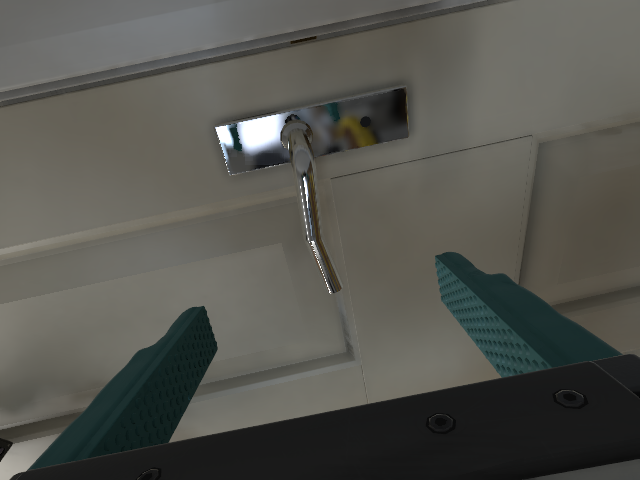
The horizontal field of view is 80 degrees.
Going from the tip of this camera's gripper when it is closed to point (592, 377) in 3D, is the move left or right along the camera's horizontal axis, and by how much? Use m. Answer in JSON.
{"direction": "right", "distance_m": 0.044}

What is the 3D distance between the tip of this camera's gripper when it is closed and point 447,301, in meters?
0.057

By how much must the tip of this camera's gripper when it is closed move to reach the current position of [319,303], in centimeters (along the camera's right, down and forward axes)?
(-0.2, 3.7, 22.4)

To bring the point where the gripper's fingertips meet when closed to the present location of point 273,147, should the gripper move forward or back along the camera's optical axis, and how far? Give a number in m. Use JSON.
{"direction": "forward", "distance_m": 0.117}

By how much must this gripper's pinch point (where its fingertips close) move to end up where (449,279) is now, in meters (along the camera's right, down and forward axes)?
(0.052, -0.014, -0.025)

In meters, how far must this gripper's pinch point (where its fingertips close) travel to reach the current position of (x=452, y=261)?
0.062

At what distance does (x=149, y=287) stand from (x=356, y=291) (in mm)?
202

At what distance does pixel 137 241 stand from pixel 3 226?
0.099 meters

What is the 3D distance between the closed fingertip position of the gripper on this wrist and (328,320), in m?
0.247

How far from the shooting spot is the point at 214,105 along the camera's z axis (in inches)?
11.14

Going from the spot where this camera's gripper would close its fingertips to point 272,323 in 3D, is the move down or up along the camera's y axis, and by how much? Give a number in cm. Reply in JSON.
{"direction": "down", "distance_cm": 5.8}

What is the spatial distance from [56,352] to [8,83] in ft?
0.871

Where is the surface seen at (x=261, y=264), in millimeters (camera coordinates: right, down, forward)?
(-56, 23, 366)

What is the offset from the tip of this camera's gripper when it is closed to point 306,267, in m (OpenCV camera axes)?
(-0.015, -0.003, 0.196)

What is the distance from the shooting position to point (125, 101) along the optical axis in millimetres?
274

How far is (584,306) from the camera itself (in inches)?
18.03

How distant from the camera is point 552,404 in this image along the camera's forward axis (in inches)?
2.39

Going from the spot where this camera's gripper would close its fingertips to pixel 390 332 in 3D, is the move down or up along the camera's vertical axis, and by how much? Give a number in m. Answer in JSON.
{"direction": "down", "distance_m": 0.074}

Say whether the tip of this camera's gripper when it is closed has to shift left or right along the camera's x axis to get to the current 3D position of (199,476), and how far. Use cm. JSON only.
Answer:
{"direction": "left", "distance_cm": 2.1}

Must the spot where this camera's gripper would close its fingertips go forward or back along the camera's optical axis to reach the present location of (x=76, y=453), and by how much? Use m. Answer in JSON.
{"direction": "back", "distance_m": 0.089}
